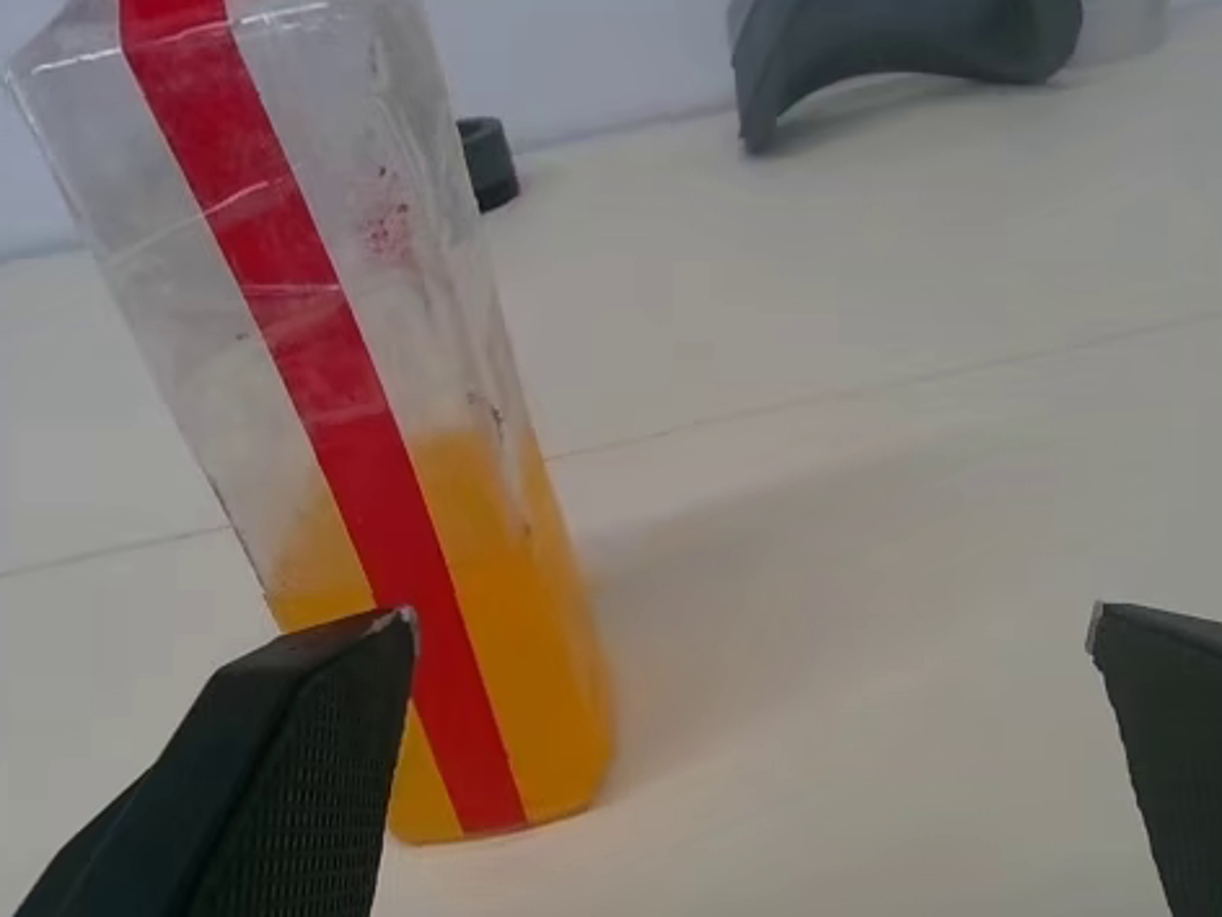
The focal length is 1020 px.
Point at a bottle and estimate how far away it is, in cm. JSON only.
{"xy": [231, 91], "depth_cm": 11.7}
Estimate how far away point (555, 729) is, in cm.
17.7
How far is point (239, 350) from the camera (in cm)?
13.2
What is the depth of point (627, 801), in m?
0.189
